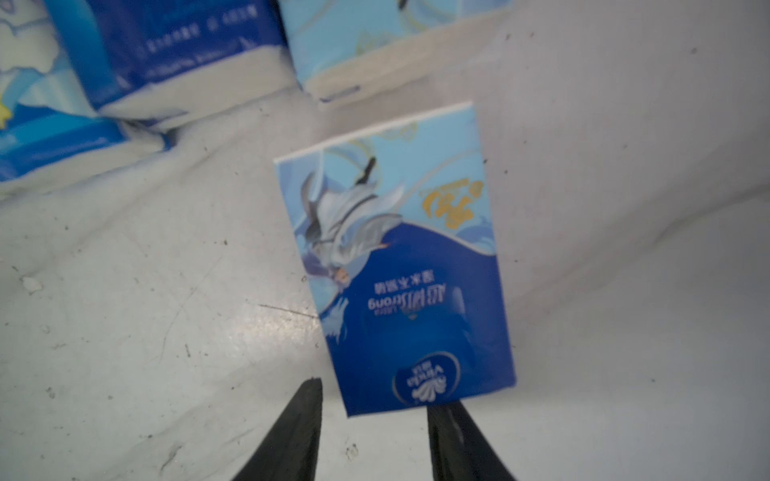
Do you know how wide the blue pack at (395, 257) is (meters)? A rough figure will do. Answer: About 0.05 m.
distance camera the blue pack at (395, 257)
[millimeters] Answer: Looks like 67 mm.
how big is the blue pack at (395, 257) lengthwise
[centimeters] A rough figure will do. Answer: 7 cm, roughly.
